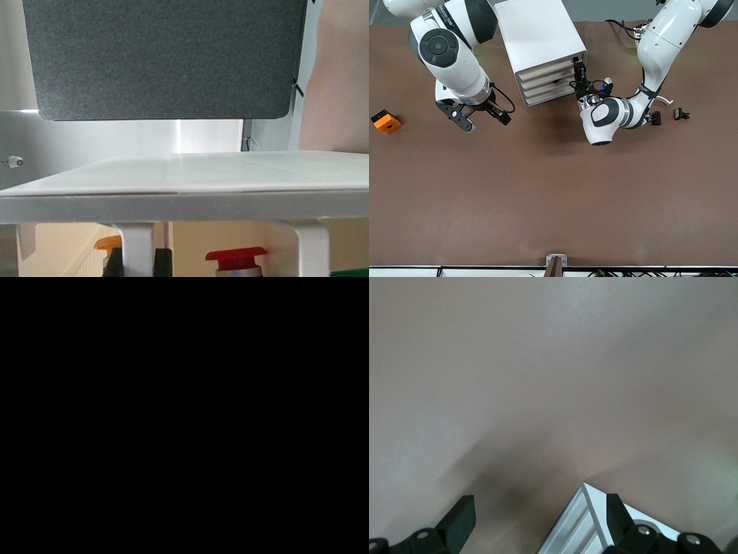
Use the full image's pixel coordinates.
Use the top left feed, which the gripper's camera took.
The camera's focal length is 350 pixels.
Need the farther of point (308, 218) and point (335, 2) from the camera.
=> Point (335, 2).
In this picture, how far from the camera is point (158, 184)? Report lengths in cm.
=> 15 cm.
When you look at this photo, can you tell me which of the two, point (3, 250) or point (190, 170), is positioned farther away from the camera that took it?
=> Point (190, 170).
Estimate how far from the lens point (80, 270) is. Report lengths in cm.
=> 24 cm.
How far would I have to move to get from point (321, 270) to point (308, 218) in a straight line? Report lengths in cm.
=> 2 cm.
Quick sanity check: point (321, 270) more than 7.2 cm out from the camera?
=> Yep.
